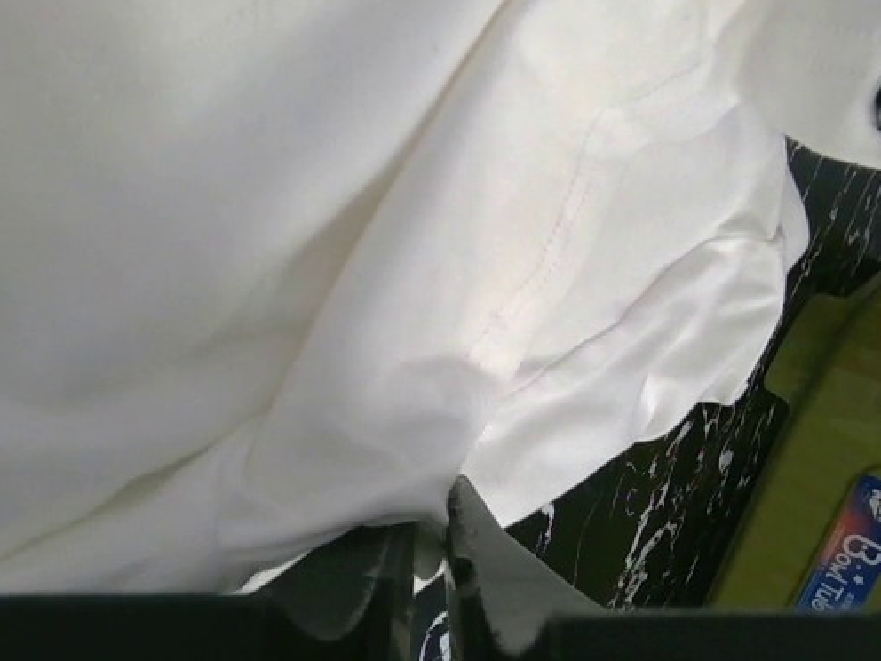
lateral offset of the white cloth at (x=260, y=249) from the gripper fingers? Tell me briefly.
For the white cloth at (x=260, y=249): 1.0 inches to the left.
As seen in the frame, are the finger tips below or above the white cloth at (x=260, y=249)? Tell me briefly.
In the frame, the finger tips are below the white cloth at (x=260, y=249).
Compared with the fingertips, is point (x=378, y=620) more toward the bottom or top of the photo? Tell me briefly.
Point (x=378, y=620) is closer to the bottom edge than the fingertips.
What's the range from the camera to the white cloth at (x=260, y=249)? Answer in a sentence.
It's about 4.1 inches away.
